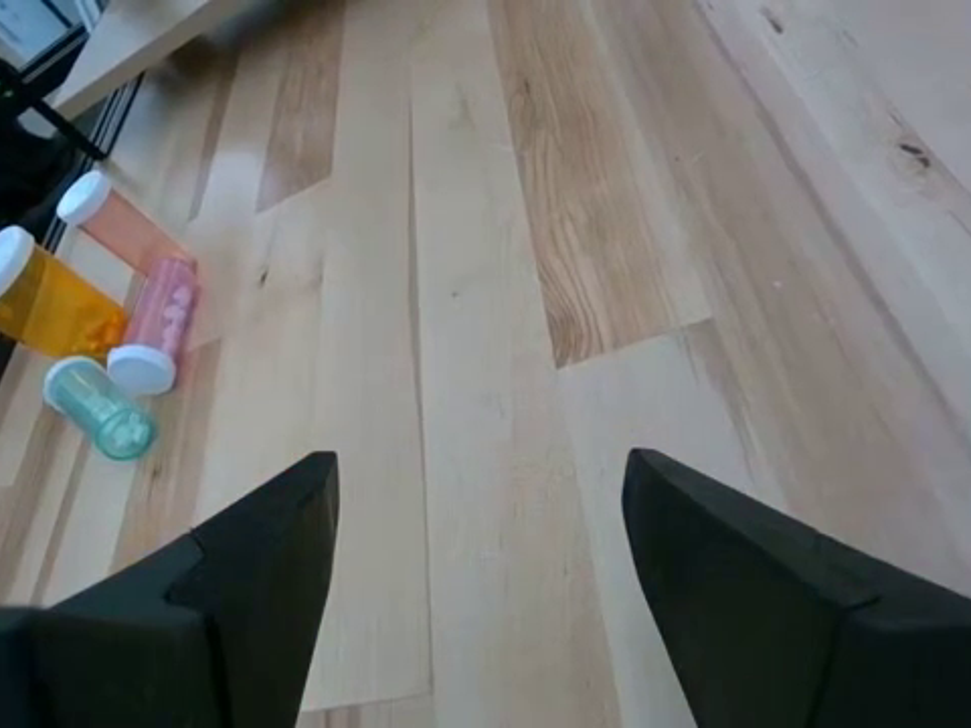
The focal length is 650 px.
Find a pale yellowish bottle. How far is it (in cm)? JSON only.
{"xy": [21, 292], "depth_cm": 27.8}
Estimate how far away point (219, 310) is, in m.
0.296
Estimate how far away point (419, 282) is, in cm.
23.8
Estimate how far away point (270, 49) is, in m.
0.441
